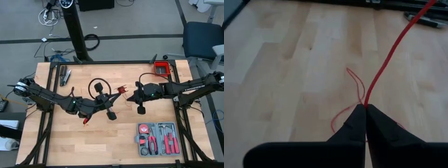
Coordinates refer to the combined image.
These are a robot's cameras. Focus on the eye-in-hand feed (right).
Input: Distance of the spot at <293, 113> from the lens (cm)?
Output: roughly 29.6 centimeters
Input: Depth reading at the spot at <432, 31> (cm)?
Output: roughly 46.0 centimeters
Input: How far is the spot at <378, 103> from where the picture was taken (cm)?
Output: roughly 30.8 centimeters
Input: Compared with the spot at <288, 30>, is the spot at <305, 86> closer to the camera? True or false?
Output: true
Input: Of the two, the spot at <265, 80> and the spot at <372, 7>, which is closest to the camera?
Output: the spot at <265, 80>
